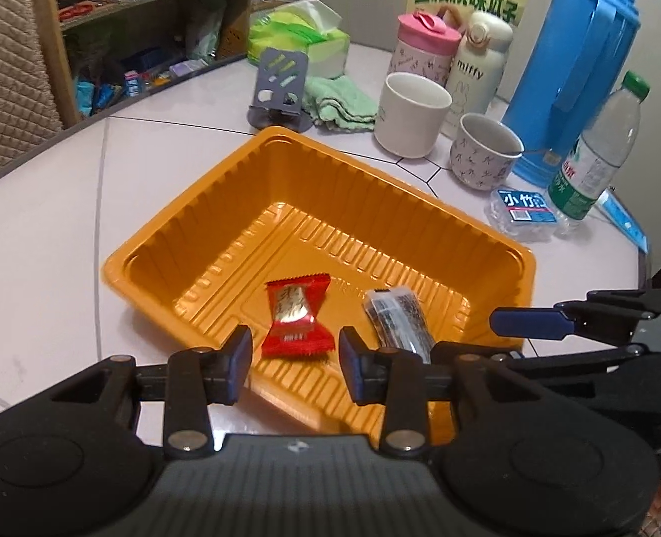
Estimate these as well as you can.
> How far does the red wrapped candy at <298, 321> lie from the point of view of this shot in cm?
25.9 cm, roughly.
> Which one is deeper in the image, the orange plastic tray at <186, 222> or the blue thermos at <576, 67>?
The blue thermos, it's more distant.
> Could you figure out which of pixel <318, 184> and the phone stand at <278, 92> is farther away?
Farther: the phone stand at <278, 92>
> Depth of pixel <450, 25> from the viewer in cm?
The camera is 47.8 cm from pixel <450, 25>.
